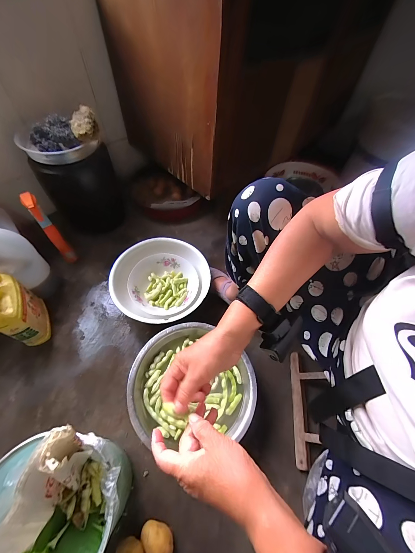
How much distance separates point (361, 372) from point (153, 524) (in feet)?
1.665

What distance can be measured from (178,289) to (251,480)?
58.1 centimetres

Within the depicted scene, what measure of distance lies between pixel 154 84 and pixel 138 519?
1166mm

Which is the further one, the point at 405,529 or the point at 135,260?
the point at 135,260

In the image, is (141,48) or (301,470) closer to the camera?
(301,470)

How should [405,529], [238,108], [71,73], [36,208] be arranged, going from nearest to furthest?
[405,529] < [36,208] < [238,108] < [71,73]

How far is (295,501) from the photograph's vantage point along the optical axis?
52.3 cm

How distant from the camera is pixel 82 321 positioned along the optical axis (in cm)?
72.1

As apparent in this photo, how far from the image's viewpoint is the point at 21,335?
1.944 ft

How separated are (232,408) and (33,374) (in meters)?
0.537

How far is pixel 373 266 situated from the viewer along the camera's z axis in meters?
0.363

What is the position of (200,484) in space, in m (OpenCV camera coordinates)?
(-0.006, 0.196, 0.219)

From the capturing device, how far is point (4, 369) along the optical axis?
0.628m

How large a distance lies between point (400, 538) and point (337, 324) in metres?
0.249

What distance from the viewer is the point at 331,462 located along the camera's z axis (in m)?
0.353

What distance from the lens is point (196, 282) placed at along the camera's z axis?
2.443ft

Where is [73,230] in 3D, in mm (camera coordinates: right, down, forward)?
(-470, -161, 818)

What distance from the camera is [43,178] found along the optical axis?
0.693m

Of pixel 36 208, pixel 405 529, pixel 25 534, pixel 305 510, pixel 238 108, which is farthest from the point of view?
pixel 238 108

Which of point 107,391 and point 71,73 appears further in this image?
point 71,73

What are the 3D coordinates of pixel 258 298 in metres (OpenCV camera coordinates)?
(0.066, 0.029, 0.306)

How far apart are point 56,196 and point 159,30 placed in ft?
1.771

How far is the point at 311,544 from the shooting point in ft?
0.603
